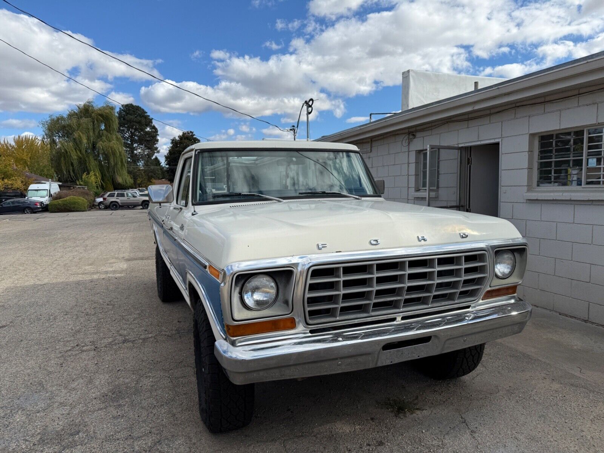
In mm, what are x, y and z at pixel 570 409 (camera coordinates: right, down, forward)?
(1868, 1274, 2994)

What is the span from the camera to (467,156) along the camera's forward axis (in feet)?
22.8

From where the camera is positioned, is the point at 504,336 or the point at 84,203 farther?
the point at 84,203

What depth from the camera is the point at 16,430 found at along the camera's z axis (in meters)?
2.79

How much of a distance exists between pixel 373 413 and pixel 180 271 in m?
1.93

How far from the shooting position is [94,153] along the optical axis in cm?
3788

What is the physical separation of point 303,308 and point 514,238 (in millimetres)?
1474

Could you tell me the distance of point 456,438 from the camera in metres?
2.63

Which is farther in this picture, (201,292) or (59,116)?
(59,116)

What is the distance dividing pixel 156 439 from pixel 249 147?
95.3 inches

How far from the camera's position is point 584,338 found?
4.44m

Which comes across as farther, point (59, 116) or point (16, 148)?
point (16, 148)

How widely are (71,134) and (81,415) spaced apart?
39727mm

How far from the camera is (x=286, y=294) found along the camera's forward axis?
2205mm

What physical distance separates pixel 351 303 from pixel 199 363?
1.10 metres

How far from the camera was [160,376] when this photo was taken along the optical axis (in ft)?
11.6

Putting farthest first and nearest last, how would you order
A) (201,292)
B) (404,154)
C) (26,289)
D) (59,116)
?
1. (59,116)
2. (404,154)
3. (26,289)
4. (201,292)

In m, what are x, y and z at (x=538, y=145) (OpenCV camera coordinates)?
(3.05, -1.05, 5.55)

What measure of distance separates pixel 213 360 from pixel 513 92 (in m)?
4.91

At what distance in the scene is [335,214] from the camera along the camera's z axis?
8.86 ft

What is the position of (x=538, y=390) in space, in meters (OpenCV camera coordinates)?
(1.80, 1.25, 3.27)

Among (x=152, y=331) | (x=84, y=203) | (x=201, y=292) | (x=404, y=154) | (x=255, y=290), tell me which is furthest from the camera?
(x=84, y=203)

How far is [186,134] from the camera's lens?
183 feet
